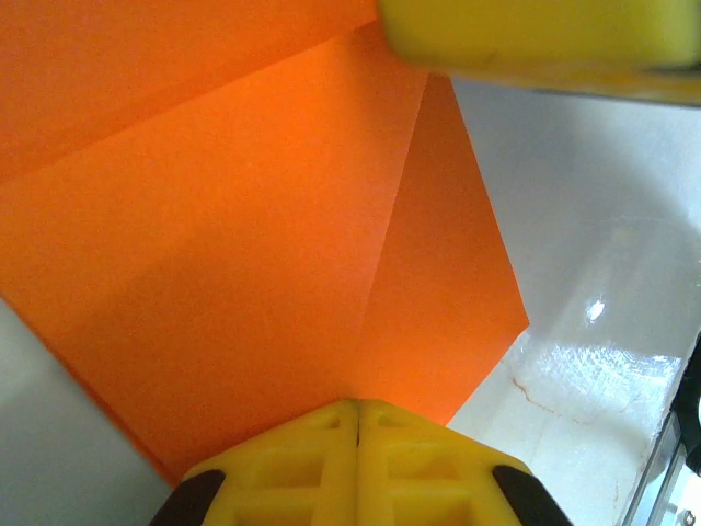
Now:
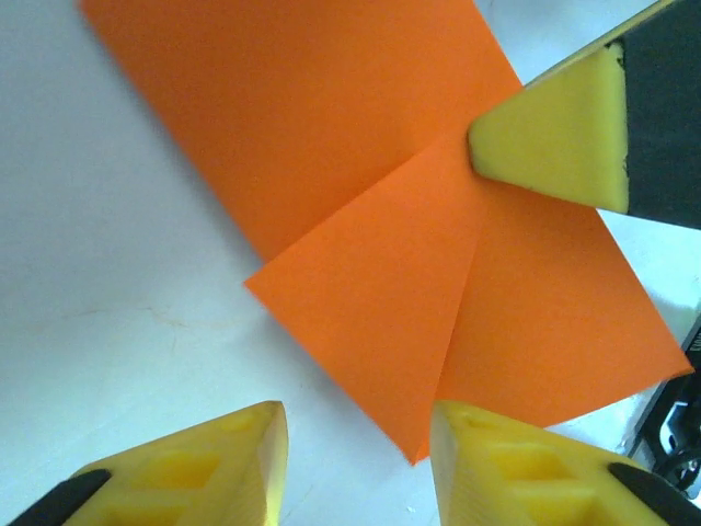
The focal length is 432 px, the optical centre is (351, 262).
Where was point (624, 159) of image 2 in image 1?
out of view
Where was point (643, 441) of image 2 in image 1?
[675, 416]
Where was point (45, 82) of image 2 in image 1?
out of view
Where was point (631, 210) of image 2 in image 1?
moved
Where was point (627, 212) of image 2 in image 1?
moved
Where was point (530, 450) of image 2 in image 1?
on the gripper
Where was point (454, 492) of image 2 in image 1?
on the gripper
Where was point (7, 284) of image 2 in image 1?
out of view
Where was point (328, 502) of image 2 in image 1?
out of view
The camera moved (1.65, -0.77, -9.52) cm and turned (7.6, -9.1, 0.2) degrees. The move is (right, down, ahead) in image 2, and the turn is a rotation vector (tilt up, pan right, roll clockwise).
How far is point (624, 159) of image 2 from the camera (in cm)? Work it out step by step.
Same point in image 1: out of view, so can't triangulate
Depth by eye ≈ 8.8 cm
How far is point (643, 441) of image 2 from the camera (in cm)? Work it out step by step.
Same point in image 1: (675, 416)
Lens distortion: small
Without the rotation = (675, 416) rotated by (-7.6, 9.1, -0.2) degrees = (827, 514)
Shift in x = 827 - 643 = 184 px
Pixels from centre = 827 - 351 = 476 px
Depth = (focal length · move right - pixels from centre · move ahead) / shift = (432 · 1.65 - 476 · (-9.52)) / 184 = (712.8 - (-4531.52)) / 184 = 5244.32 / 184 = 28.5 cm
